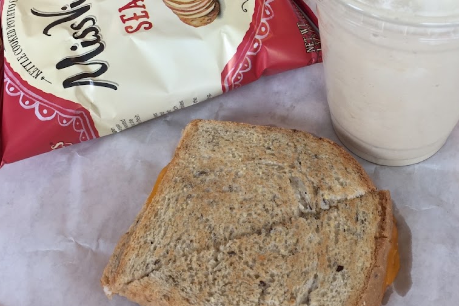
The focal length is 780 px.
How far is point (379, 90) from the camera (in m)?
0.348
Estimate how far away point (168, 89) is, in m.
0.398
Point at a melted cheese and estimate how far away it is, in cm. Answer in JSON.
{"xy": [392, 258], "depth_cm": 35.6}
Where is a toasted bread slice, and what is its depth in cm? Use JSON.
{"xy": [261, 247], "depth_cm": 34.5}
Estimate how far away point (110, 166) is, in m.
0.396
